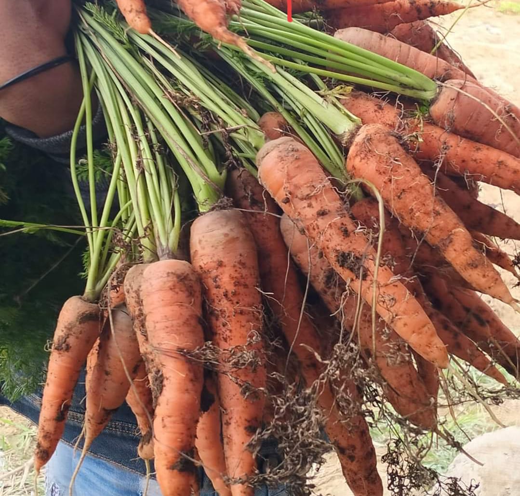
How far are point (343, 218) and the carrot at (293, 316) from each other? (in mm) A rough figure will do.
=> 67 millimetres.
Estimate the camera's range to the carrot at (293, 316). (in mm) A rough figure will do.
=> 481 millimetres.
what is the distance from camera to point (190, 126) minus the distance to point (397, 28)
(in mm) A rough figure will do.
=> -74 millimetres.
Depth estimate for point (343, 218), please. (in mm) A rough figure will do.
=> 463 millimetres.
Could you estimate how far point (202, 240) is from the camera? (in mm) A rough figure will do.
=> 455 millimetres.
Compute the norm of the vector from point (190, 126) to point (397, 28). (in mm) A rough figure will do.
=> 172 millimetres.
